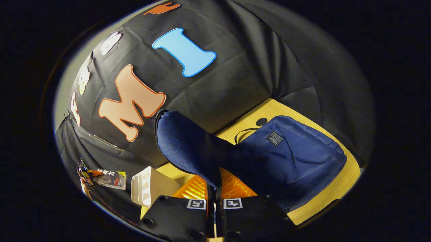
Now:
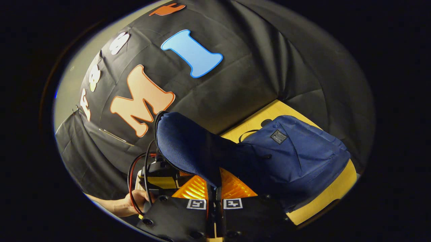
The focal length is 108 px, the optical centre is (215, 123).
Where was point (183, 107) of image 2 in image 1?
[175, 107]
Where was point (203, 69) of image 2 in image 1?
[196, 68]
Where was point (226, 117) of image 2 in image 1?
[219, 117]
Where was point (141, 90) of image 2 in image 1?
[130, 91]
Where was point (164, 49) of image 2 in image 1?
[155, 47]
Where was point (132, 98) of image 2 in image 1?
[120, 101]
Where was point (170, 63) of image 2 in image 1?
[161, 62]
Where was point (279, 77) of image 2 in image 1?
[272, 75]
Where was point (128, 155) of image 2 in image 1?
[119, 160]
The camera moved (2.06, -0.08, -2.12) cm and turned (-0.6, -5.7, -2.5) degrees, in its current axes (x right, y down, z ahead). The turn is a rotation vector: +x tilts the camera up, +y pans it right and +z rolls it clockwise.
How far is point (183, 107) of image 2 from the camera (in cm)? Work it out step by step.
Same point in image 1: (175, 107)
Lens distortion: small
Without the rotation = (175, 107) rotated by (0.6, 5.7, 2.5) degrees = (187, 105)
Parallax in x = 187 − 183 = 4 px, too small to triangulate
Depth ≈ 47.4 cm
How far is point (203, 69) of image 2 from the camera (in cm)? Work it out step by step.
Same point in image 1: (196, 68)
Lens distortion: too large to triangulate
Depth ≈ 39.7 cm
